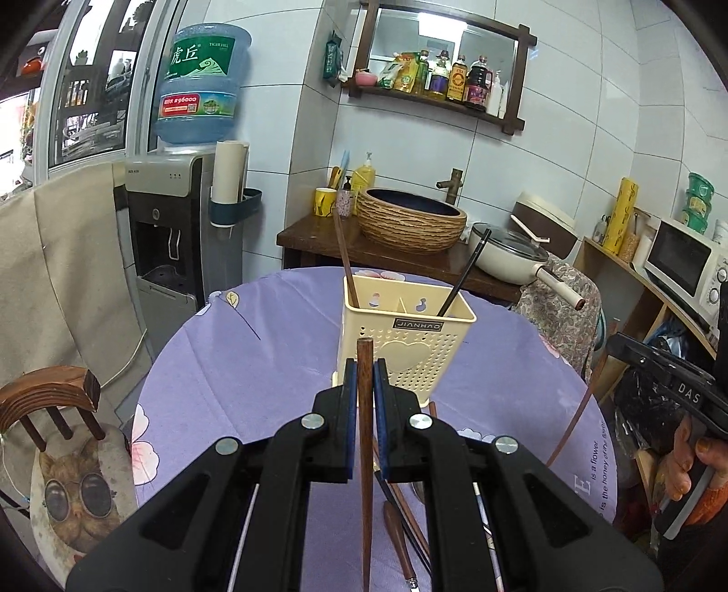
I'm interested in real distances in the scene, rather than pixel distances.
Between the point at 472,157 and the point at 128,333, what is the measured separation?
1.555 m

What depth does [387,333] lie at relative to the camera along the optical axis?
0.928 feet

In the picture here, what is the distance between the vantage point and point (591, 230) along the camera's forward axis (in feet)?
3.410

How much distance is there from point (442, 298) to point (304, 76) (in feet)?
2.571

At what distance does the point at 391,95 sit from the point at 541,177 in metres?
0.750

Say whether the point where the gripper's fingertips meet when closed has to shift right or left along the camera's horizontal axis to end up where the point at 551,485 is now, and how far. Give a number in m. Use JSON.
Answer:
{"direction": "right", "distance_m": 0.048}

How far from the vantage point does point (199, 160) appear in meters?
0.566

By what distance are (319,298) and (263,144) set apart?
594 mm

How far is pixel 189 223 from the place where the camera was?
2.061 ft

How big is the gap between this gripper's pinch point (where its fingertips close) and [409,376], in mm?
213

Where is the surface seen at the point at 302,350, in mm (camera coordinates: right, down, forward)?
(-94, 85, 418)

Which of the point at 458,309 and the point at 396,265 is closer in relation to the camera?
the point at 458,309

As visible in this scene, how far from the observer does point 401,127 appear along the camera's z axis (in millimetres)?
1027

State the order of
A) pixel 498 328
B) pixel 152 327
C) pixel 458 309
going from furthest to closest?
pixel 152 327
pixel 498 328
pixel 458 309

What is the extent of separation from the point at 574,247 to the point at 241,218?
1466mm

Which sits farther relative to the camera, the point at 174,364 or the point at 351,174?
the point at 351,174

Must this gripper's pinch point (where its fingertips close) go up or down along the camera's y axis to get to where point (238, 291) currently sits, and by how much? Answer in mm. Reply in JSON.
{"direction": "up", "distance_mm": 42}

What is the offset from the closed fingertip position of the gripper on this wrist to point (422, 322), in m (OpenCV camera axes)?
(0.060, -0.007, 0.148)

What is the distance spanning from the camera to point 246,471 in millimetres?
64

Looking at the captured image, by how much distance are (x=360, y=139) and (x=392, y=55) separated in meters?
0.433

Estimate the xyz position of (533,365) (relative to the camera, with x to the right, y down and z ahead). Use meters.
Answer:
(0.324, 0.136, 0.453)

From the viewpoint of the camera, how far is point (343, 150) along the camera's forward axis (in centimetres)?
111.3

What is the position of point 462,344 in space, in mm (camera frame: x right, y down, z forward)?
(187, 94, 499)

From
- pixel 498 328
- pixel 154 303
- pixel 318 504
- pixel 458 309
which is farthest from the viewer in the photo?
pixel 154 303

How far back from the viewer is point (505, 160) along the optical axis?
1002mm

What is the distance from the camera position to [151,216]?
63.3 cm

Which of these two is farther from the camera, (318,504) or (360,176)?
(360,176)
